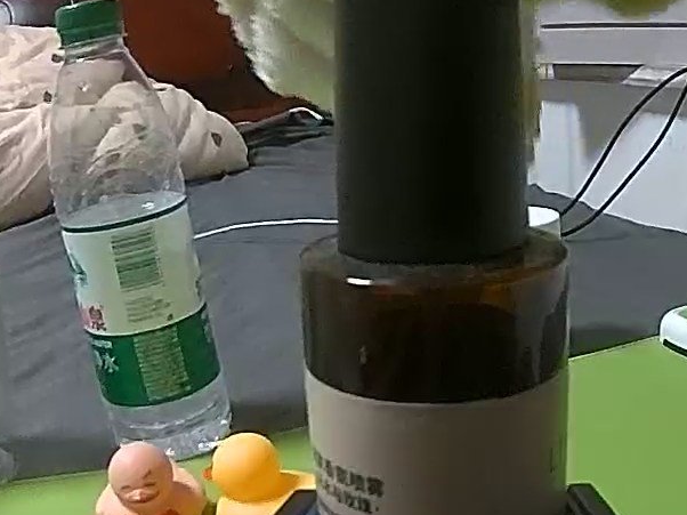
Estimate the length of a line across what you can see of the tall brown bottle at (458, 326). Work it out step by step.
Physical span ≈ 3.6 cm
Edge pixels: (304, 326), (566, 326)
Span in pixels = 566 − 304 = 262 px
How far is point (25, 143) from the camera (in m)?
1.016
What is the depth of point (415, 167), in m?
0.105
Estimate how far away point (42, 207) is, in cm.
104.8
